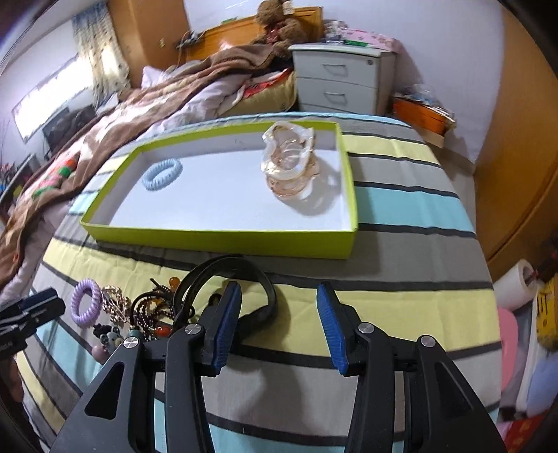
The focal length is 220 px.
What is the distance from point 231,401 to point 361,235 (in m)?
0.148

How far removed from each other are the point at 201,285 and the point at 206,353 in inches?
2.73

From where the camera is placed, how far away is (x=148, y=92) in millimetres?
1027

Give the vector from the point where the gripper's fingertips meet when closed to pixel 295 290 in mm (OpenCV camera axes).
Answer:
(10, 0, 8)

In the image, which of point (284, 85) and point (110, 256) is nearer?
point (110, 256)

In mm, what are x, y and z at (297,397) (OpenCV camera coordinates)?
(11, 94, 96)

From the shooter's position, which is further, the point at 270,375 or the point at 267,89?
the point at 267,89

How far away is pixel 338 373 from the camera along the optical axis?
0.102 m

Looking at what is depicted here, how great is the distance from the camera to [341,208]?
17.2cm

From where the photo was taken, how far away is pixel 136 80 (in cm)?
151.7

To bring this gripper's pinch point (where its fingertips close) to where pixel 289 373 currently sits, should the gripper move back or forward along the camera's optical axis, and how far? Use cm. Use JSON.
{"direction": "back", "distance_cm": 2.3}

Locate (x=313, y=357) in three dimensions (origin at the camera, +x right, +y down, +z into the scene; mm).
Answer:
(21, 73, 110)

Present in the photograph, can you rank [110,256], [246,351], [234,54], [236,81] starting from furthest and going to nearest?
1. [234,54]
2. [236,81]
3. [110,256]
4. [246,351]

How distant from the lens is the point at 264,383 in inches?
4.08

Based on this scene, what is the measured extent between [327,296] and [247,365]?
0.065m

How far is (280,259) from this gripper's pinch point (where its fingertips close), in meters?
0.029

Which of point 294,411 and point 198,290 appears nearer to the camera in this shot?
point 294,411

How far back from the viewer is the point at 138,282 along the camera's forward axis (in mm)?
153

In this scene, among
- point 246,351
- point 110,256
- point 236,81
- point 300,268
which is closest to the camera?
point 246,351

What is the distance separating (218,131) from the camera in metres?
0.232

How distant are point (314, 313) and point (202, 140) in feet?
0.771

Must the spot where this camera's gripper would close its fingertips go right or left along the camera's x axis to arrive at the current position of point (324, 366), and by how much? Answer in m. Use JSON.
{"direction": "right", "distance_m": 0.026}

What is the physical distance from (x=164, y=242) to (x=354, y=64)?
0.897 meters

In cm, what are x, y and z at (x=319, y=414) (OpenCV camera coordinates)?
(2.4, 10.2, 8.8)

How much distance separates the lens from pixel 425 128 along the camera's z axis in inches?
30.43

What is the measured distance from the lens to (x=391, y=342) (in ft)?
0.230

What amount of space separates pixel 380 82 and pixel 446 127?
43.2 cm
